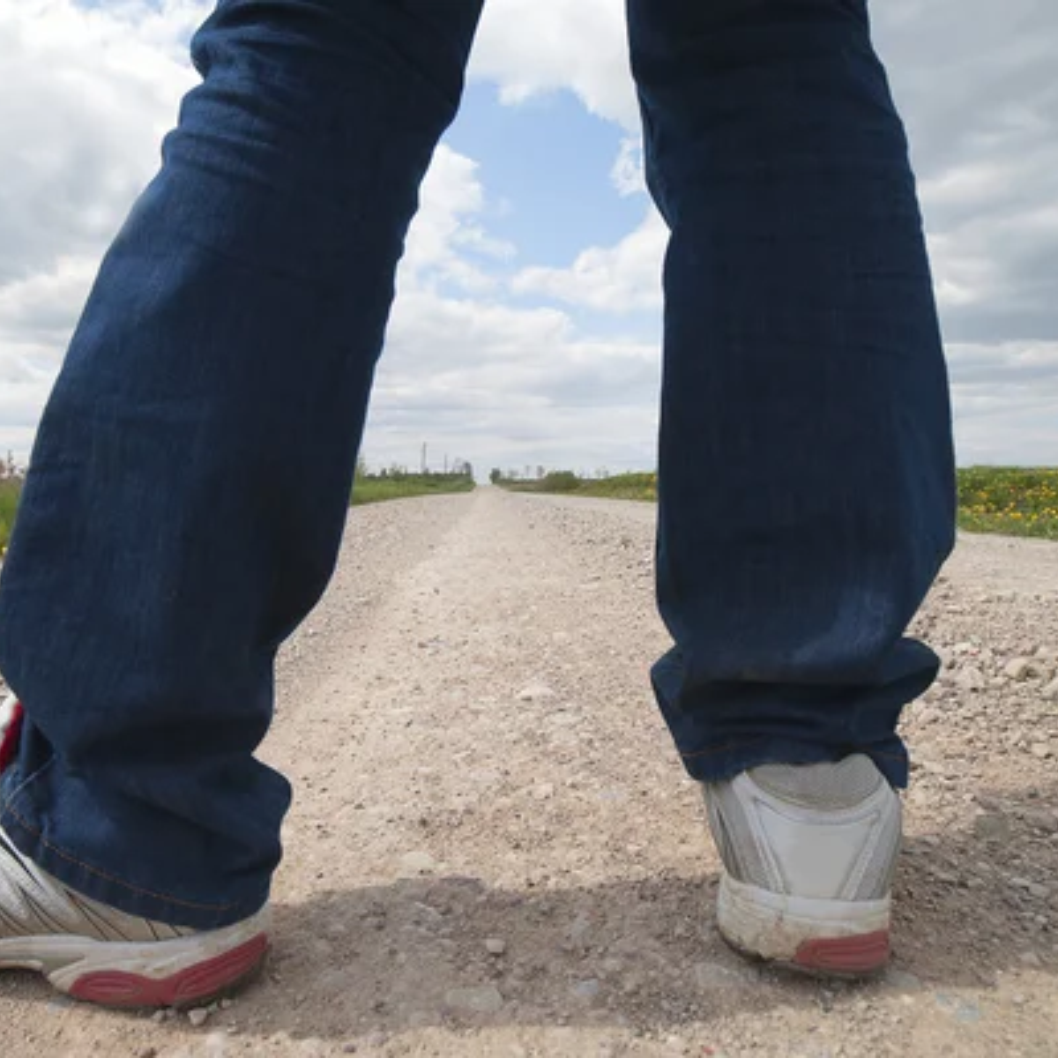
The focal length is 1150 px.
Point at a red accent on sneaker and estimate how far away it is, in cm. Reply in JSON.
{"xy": [175, 985], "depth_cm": 69.4}
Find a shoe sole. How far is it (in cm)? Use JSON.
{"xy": [83, 964], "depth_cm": 70.5}
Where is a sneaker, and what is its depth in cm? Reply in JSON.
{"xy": [9, 903], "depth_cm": 71.2}
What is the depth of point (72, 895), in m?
0.70
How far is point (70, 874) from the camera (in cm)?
69.0
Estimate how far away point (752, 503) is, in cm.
73.1
